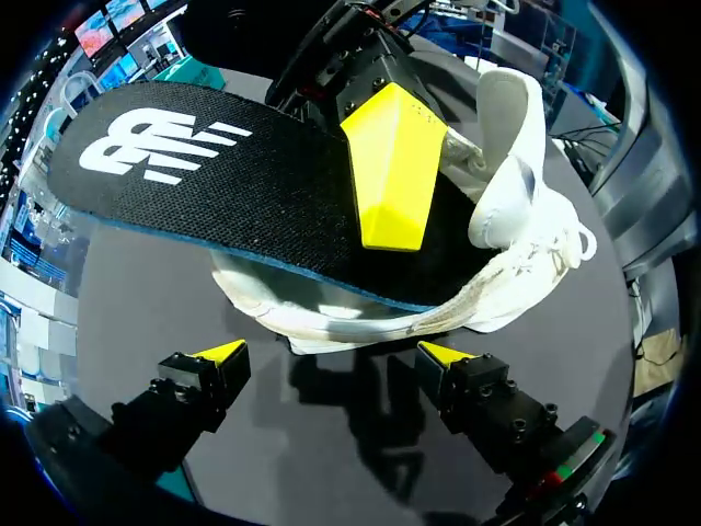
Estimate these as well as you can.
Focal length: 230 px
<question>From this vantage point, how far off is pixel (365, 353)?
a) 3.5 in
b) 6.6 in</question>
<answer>b)</answer>
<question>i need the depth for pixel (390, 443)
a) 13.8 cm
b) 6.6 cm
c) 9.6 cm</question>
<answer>a)</answer>
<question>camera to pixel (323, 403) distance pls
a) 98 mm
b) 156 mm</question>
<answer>b)</answer>
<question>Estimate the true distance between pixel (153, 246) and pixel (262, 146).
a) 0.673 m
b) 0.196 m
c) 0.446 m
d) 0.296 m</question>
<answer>d)</answer>
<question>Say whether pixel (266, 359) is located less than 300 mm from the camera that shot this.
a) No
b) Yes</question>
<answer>b)</answer>
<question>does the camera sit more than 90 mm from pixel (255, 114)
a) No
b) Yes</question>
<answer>a)</answer>
